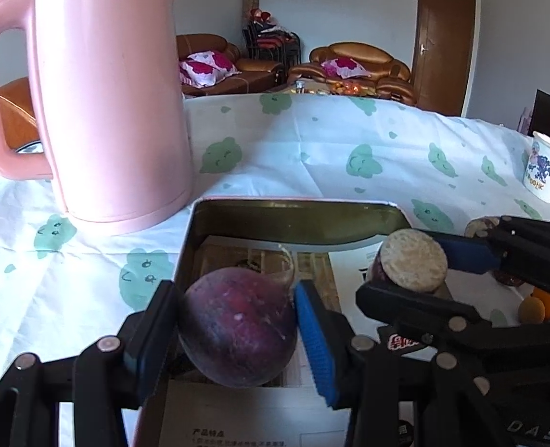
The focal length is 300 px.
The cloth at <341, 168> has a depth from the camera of 0.349 metres.
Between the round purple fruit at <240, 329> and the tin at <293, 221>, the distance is 0.125 metres.
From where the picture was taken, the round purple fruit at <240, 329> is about 0.096 metres away.
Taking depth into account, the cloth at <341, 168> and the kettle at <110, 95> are 0.266 metres apart.
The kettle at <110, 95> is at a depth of 0.169 metres.
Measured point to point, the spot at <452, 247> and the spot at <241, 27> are 4.642 metres apart.
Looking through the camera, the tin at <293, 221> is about 0.212 metres away.
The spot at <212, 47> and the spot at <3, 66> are 2.308 metres apart.
